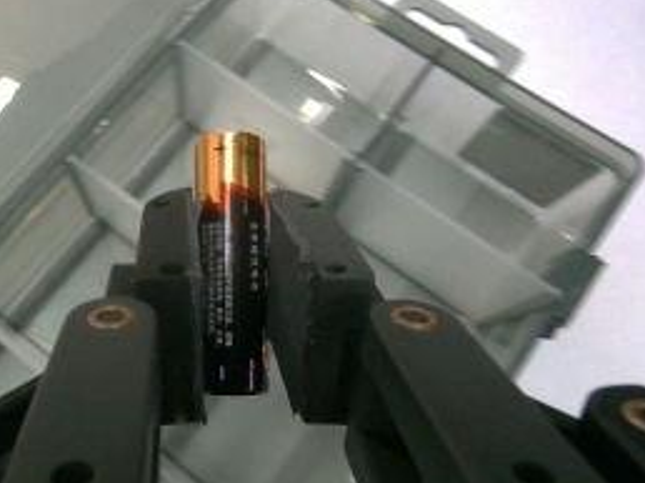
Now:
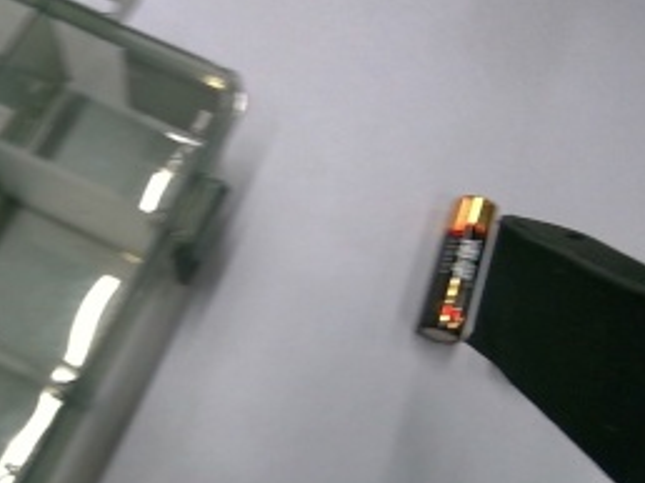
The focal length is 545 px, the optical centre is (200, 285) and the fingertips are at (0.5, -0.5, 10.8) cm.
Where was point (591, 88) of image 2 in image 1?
out of view
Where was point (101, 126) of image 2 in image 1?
[425, 168]
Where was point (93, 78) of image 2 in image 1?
[434, 123]
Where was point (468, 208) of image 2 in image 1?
out of view
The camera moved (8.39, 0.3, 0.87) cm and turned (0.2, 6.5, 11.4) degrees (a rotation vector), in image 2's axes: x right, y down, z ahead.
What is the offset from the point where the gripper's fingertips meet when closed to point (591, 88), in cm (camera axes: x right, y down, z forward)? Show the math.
Match in image 1: out of view, so can't triangulate
Depth ≈ 21.1 cm
Right of the camera ≈ 15.3 cm
Down from the camera ≈ -7.7 cm
Offset = (right, down, depth) − fingertips = (15.3, -7.7, 21.1) − (0.5, -0.5, 10.8) = (14.8, -7.2, 10.3) cm
Between the fingers? no
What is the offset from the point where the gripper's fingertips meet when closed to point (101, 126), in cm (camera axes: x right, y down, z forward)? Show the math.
Match in image 1: (425, 168)
Lens distortion: small
Without the rotation = (425, 168) rotated by (-0.2, -6.5, -11.4) degrees = (330, 140)
Parallax in x = 330 − 101 = 229 px
Pixels from centre = 330 − 200 = 130 px
Depth = (focal length × move right − pixels from centre × move ahead) ÷ parallax = (545 × 8.39 − 130 × 0.87) ÷ 229 = (4572.55 − 113.1) ÷ 229 = 4459.45 ÷ 229 = 19.5 cm
Right of the camera = (x − centre x) × depth ÷ focal length = (101 − 200) × 19.5 ÷ 545 = -3.5 cm
Down from the camera = (y − centre y) × depth ÷ focal length = (126 − 285) × 19.5 ÷ 545 = -5.7 cm
Offset = (right, down, depth) − fingertips = (-3.5, -5.7, 19.5) − (0.5, -0.5, 10.8) = (-4.0, -5.2, 8.7) cm
Between the fingers? no
